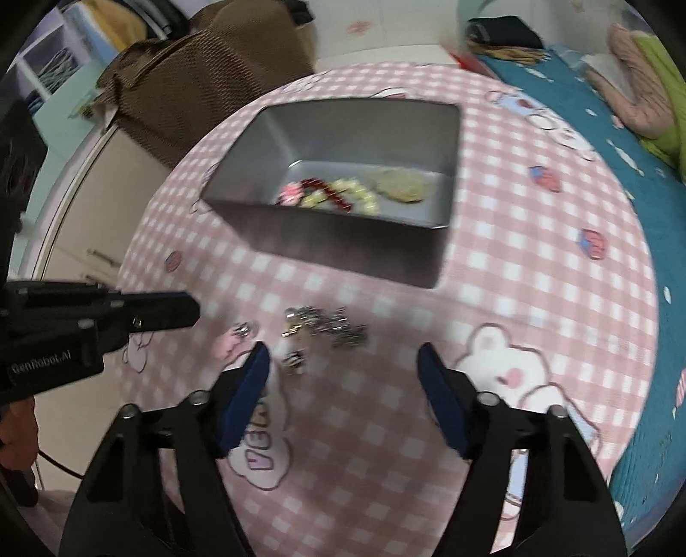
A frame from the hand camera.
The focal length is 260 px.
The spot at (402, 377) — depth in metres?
0.139
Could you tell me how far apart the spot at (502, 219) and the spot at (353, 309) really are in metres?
0.121
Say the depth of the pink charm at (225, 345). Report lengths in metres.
0.174
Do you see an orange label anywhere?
No.
